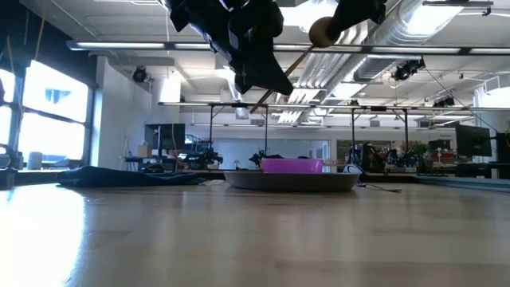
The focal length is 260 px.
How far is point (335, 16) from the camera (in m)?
0.41
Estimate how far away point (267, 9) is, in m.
0.31
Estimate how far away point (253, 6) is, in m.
0.31
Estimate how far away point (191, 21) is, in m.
0.40
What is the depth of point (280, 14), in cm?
38.8
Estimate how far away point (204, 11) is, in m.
0.38
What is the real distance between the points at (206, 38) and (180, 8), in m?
0.06
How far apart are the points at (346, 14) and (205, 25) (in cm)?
21.4
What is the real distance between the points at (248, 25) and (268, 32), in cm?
11.8
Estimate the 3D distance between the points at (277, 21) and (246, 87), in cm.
12.8
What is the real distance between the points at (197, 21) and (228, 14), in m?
0.05
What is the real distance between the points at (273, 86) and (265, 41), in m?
0.06
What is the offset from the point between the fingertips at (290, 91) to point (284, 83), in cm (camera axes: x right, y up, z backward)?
-1.0, 1.0, 0.8
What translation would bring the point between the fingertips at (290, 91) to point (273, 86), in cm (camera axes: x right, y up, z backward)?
-2.6, 0.6, 0.4
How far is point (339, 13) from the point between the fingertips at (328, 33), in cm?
3.2
